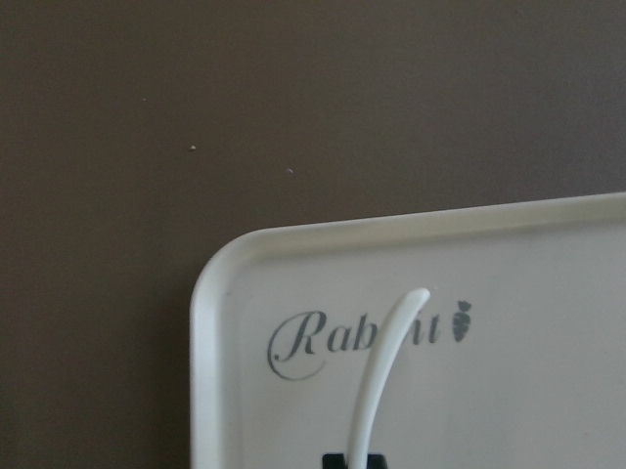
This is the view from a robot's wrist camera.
depth from camera for the point at (408, 71)
Measure in centimeters. Leave out the unit.
23.8
Less than 10 cm between the lens and the point at (68, 134)? Answer yes or no.
No.
Find the distance between the point at (318, 161) and the camera. Measure in centimeters. Leave out the unit.
22.4
In this photo, does the point at (330, 61) lie less than 17 cm from the point the shot was taken from? Answer yes or no.
No.
What's the distance to the point at (557, 304) from the camera position, in centimeters? Leave out the unit.
19.0
